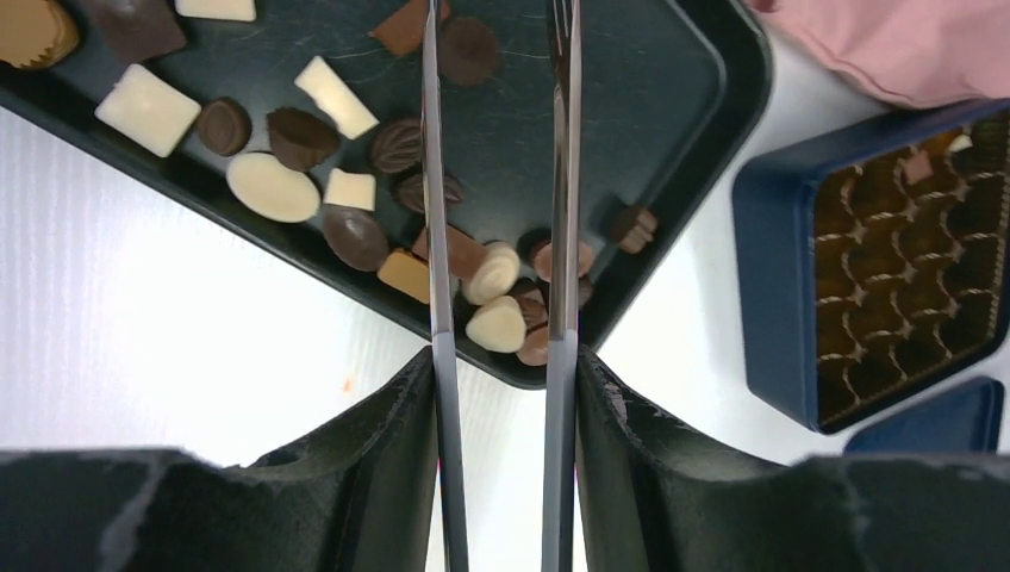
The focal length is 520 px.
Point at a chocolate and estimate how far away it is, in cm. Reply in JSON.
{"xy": [303, 137], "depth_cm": 22.3}
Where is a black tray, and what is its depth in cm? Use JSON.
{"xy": [678, 66], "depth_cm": 29.1}
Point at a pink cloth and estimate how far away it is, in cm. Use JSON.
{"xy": [920, 50], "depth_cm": 30.8}
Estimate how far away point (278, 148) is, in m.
0.221
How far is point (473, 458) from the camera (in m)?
0.326
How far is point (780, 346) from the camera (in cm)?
33.2
